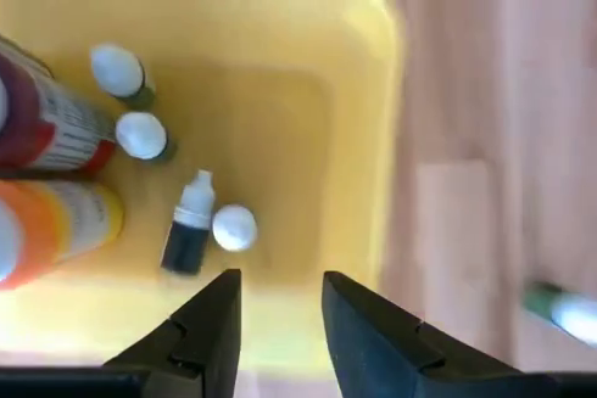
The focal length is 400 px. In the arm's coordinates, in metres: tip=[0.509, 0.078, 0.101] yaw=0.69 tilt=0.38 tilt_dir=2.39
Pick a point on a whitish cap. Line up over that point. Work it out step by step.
Whitish cap: pixel (234, 226)
Going straight down, the gripper lands at: (283, 266)
Gap right in the picture ≈ -0.020 m
Gap up in the picture ≈ 0.019 m
Picture right, in the arm's axes = (cos(yaw), sin(yaw)) = (cos(0.69), sin(0.69)) = (0.771, 0.637)
Picture up, in the arm's axes = (-sin(yaw), cos(yaw)) = (-0.637, 0.771)
Move = gap right × picture right + gap up × picture up = -0.020 × (0.771, 0.637) + 0.019 × (-0.637, 0.771) = (-0.028, 0.002) m
Target = tip + move = (0.509, 0.078) + (-0.028, 0.002) = (0.481, 0.080) m
Length of the move = √((-0.028)² + 0.002²) = 0.028 m
Already lined up (within 0.02 m)? 0.028 ≥ 0.02, so no
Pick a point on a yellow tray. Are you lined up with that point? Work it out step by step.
Yellow tray: pixel (275, 71)
Going straight down, the gripper lands at: (283, 266)
Gap right in the picture ≈ -0.003 m
Gap up in the picture ≈ 0.094 m
Picture right, in the arm's axes = (cos(yaw), sin(yaw)) = (cos(0.69), sin(0.69)) = (0.771, 0.637)
Picture up, in the arm's axes = (-sin(yaw), cos(yaw)) = (-0.637, 0.771)
Move = gap right × picture right + gap up × picture up = -0.003 × (0.771, 0.637) + 0.094 × (-0.637, 0.771) = (-0.062, 0.071) m
Target = tip + move = (0.509, 0.078) + (-0.062, 0.071) = (0.447, 0.149) m
Length of the move = √((-0.062)² + 0.071²) = 0.094 m
Lined up (within 0.02 m)? 0.094 ≥ 0.02, so no
